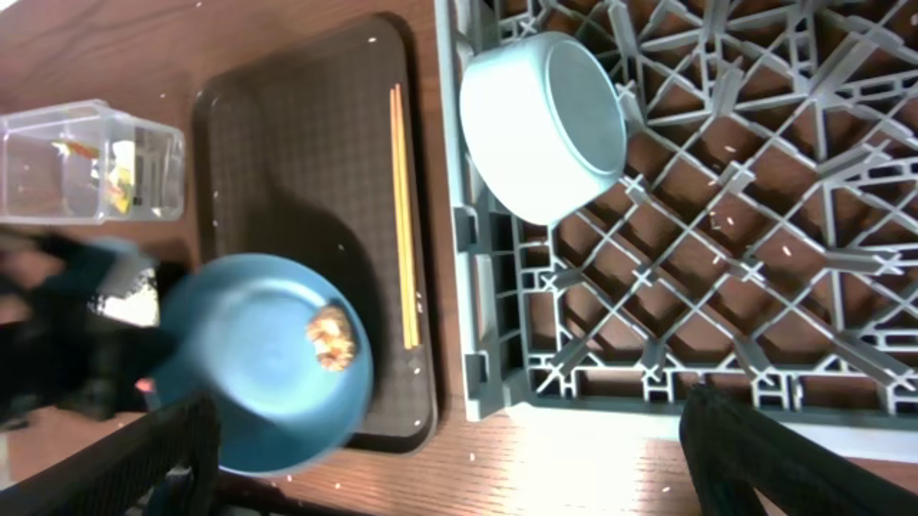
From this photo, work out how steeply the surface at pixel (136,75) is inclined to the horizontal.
0°.
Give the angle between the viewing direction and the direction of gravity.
26°.
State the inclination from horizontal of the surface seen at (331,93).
0°.
